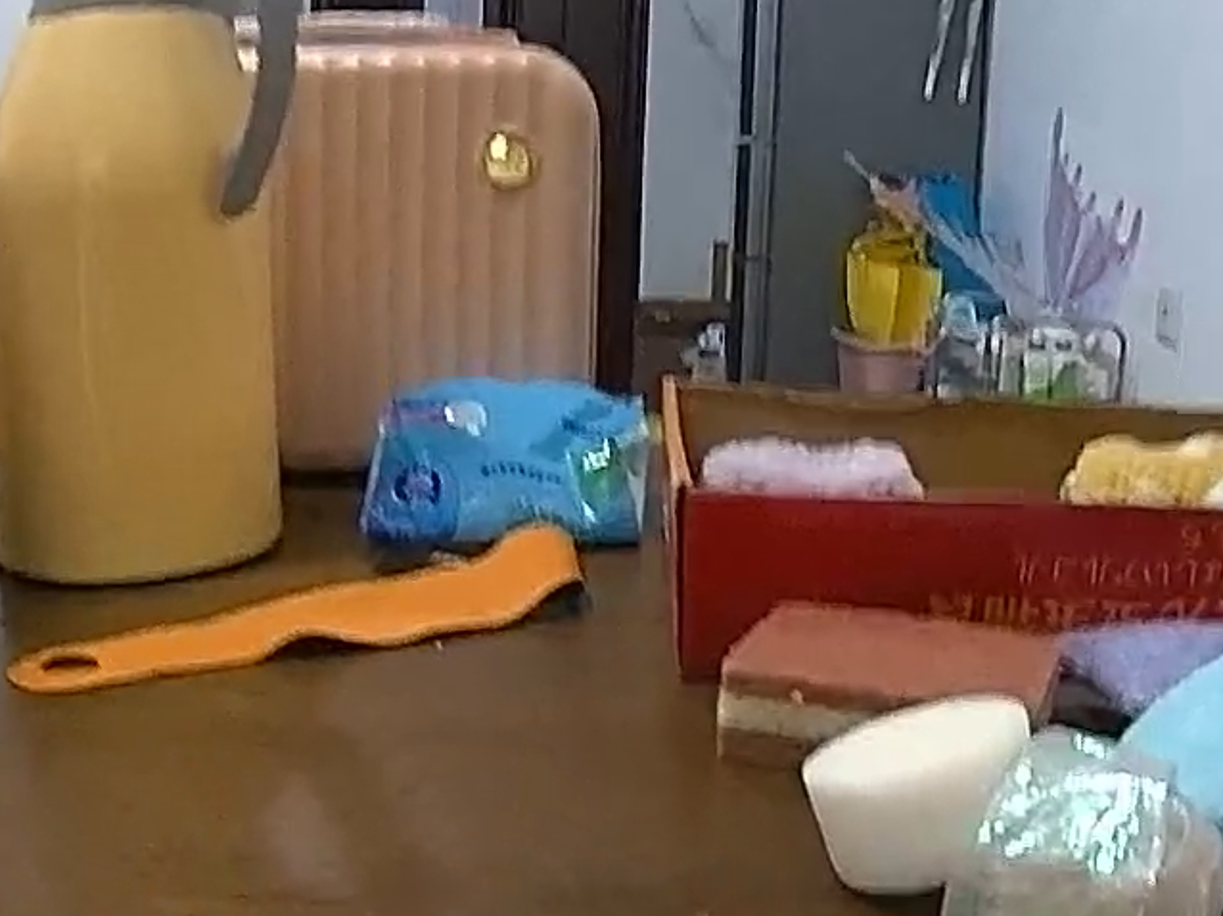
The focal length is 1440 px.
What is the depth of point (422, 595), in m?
0.57
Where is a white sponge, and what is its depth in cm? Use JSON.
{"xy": [913, 788], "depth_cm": 35.7}
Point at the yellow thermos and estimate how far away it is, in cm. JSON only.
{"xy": [137, 251], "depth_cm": 53.8}
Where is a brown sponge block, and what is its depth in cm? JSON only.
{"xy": [884, 673], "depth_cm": 43.5}
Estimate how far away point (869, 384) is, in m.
3.05
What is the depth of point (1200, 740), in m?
0.36
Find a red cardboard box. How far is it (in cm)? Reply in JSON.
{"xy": [1057, 577], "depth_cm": 49.7}
